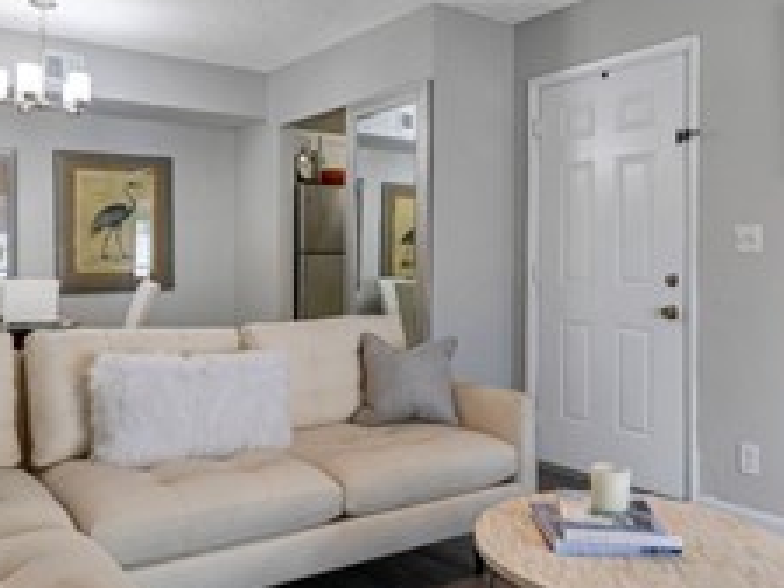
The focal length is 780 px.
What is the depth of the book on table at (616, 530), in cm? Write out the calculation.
Endpoints: (542, 537), (680, 537)
Real size ≈ 32.8 cm
Apparent size = 680 - 542 = 138 px
Depth = focal length * real size / apparent size = 780 * 32.8 / 138 = 185.4 cm
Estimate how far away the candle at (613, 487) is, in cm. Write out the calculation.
Endpoints: (610, 462), (610, 514)
Real size ≈ 13.5 cm
Apparent size = 514 - 462 = 52 px
Depth = focal length * real size / apparent size = 780 * 13.5 / 52 = 202.5 cm
